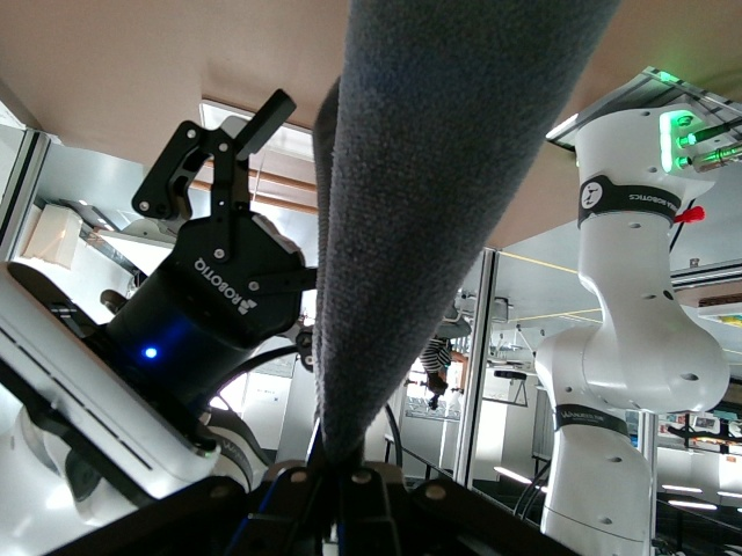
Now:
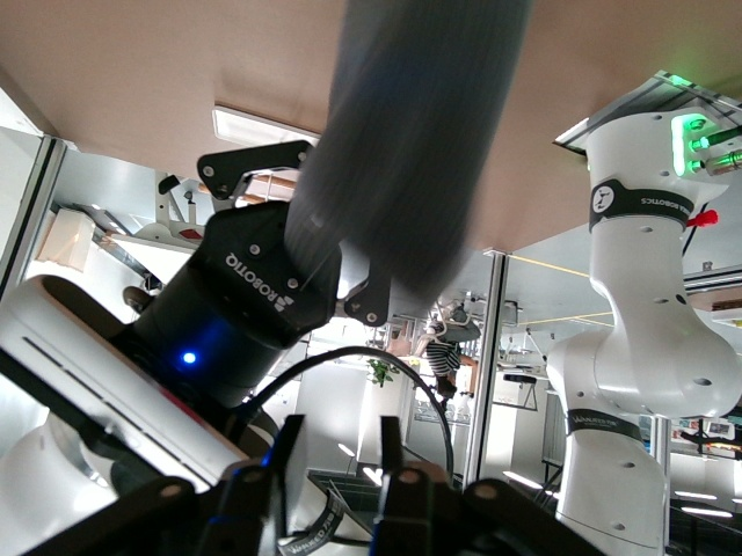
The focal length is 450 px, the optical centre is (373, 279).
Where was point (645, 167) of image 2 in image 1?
[633, 163]
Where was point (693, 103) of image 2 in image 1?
[681, 100]
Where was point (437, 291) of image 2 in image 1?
moved
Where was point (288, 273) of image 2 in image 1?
moved
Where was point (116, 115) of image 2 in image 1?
[101, 108]
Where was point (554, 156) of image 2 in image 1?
[544, 153]
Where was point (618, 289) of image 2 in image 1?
[606, 285]
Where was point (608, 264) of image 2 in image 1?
[596, 260]
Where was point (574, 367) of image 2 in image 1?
[562, 363]
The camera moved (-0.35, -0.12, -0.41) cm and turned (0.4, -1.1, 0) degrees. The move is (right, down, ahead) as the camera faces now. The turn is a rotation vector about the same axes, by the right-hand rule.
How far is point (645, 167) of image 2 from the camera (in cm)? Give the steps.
Same point in image 1: (633, 163)
Lens distortion: small
With the camera's turn undone = (633, 163) rotated by (-0.4, 1.1, 0) degrees = (644, 165)
Shift in y = 165 - 167 = -2 px, too small to triangulate
Depth by eye ≈ 58.5 cm
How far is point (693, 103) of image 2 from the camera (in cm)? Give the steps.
Same point in image 1: (681, 100)
Lens distortion: small
With the camera's turn undone = (681, 100) rotated by (-0.4, 1.1, 0) degrees = (693, 101)
Shift in y = 101 - 103 = -2 px, too small to triangulate
Depth by eye ≈ 57.2 cm
